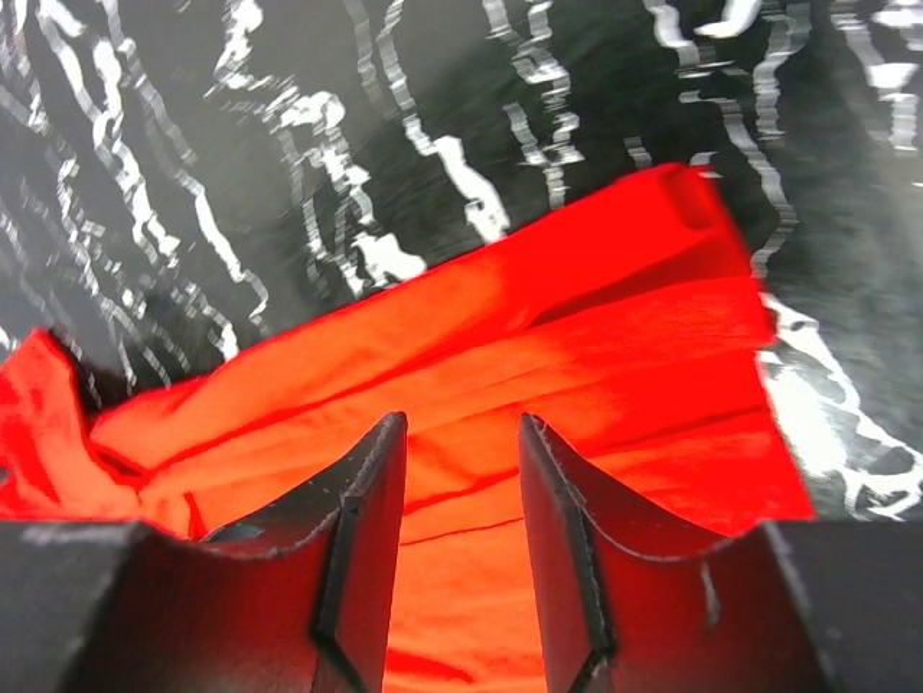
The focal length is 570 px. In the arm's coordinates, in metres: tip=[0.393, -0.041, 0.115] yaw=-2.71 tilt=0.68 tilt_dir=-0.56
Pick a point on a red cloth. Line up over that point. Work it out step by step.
Red cloth: pixel (613, 321)
Spot straight below the gripper: (549, 341)
Gap right in the picture ≈ 0.024 m
Gap up in the picture ≈ 0.011 m
Picture right, in the arm's axes = (cos(yaw), sin(yaw)) = (cos(-2.71), sin(-2.71)) = (-0.908, -0.418)
Picture up, in the arm's axes = (-sin(yaw), cos(yaw)) = (0.418, -0.908)
Move = gap right × picture right + gap up × picture up = 0.024 × (-0.908, -0.418) + 0.011 × (0.418, -0.908) = (-0.017, -0.020) m
Goal = tip + move = (0.393, -0.041) + (-0.017, -0.020) = (0.376, -0.061) m
Distance to move = √((-0.017)² + (-0.020)²) = 0.026 m
Lined up already (within 0.02 m)? 0.026 ≥ 0.02, so no
